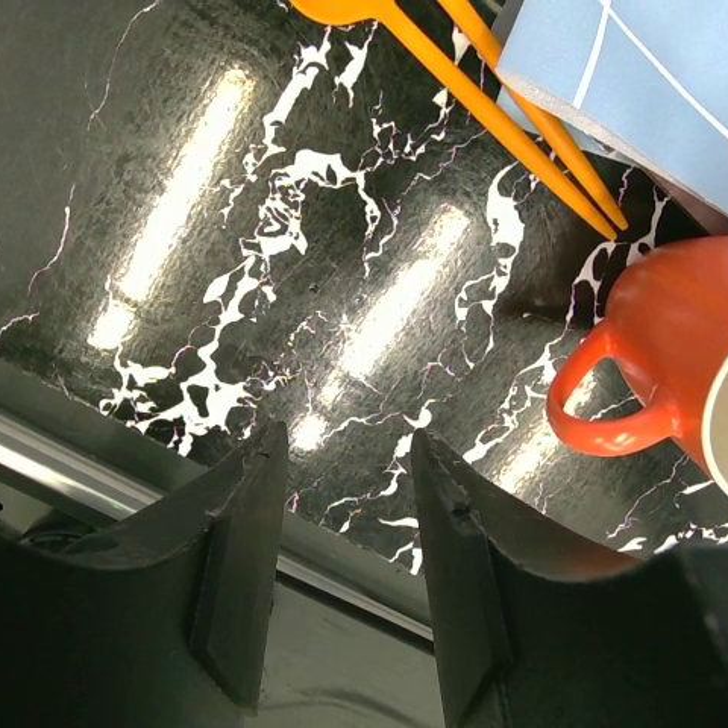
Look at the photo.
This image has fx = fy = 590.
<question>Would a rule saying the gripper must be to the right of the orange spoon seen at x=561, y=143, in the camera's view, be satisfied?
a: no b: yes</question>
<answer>a</answer>
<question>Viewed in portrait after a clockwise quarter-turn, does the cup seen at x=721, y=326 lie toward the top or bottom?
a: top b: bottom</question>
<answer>b</answer>
